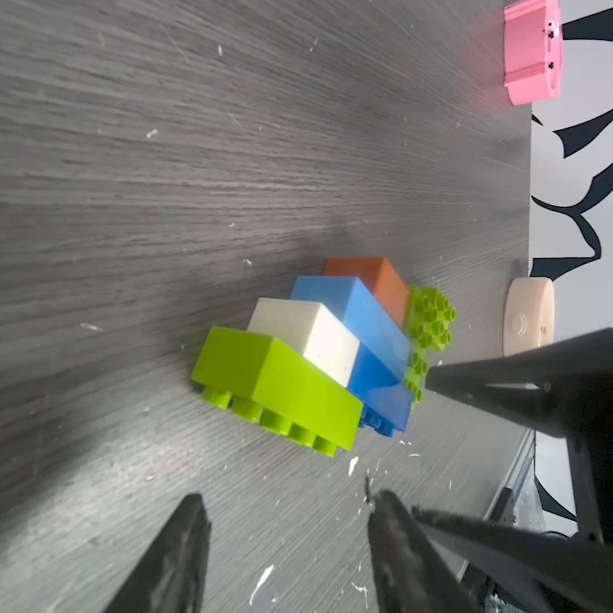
- Reading across the image the way English is read, which one comes earlier, the orange brick @ (372, 269) or the lime-green brick @ (259, 380)?
- The lime-green brick.
- Sliding the orange brick @ (372, 269) straight sideways in the image until it meets the lime-green brick @ (259, 380), which direction would it travel: right or left?
- Left.
- Would the camera flash's light be weaker by the time it reached the lime-green brick @ (259, 380) than at the orange brick @ (372, 269)?
- No.
- If the gripper ignored the item closer to the image's top edge, which of the orange brick @ (372, 269) or the lime-green brick @ (259, 380) would it pick?
- The lime-green brick.
- Does the orange brick @ (372, 269) fail to be farther from the camera than the lime-green brick @ (259, 380)?
- No.
- If this image were a map with north pointing down, which of the orange brick @ (372, 269) or the lime-green brick @ (259, 380) would lie further north?
- The lime-green brick.
